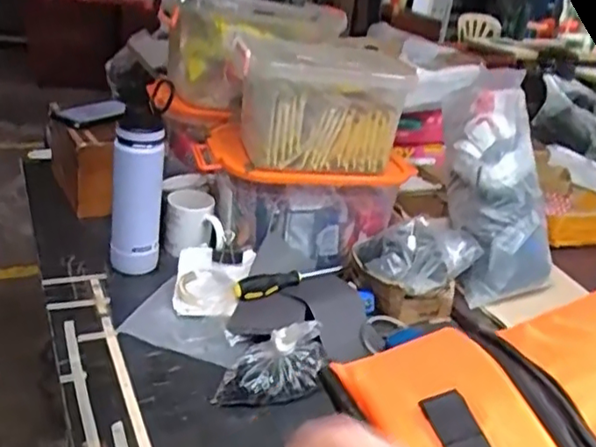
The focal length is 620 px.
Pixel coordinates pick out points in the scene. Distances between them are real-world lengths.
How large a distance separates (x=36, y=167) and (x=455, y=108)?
0.856 metres

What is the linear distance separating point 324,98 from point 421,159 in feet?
1.587

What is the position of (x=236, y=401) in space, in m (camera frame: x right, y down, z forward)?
(-0.075, 0.216, 0.749)

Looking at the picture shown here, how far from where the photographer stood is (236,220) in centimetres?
101.1

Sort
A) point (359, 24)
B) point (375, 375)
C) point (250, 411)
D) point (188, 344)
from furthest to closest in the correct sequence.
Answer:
point (359, 24) → point (188, 344) → point (250, 411) → point (375, 375)

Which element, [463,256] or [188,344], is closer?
[188,344]

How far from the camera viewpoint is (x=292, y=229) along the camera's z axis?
3.361 feet

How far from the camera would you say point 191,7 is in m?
1.044

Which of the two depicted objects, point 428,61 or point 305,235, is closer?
point 305,235

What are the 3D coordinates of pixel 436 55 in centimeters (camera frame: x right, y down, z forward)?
(32.4, -39.4, 145.2)

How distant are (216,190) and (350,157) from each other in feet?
0.905

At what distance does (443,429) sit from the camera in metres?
0.362

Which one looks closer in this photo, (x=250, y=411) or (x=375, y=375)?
(x=375, y=375)

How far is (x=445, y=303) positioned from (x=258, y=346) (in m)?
0.342

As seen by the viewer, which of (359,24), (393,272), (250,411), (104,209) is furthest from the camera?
(359,24)

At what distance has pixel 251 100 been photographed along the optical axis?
1.030 meters

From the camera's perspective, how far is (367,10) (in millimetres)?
2414

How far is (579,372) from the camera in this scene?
16.07 inches

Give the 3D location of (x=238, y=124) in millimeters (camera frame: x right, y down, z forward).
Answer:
(-103, -172, 1079)

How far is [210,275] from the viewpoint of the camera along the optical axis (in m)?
0.931

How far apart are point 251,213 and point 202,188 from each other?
17.5cm

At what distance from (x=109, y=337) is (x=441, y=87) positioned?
0.804 m

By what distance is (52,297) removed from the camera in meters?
0.926
